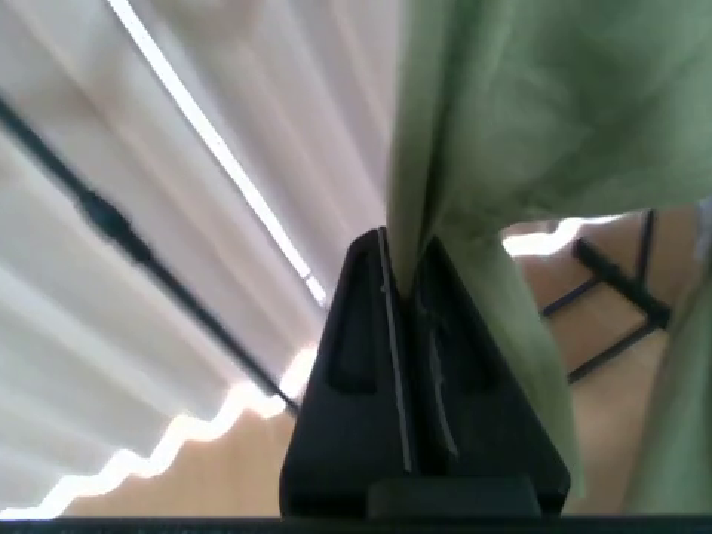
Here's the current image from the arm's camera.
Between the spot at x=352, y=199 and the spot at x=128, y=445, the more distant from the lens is the spot at x=128, y=445.
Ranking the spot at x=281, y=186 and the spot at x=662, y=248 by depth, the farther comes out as the spot at x=662, y=248.
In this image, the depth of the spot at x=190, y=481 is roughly 44.8in.
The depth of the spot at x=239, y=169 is 28.4in.
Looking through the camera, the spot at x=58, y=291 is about 29.4in away.
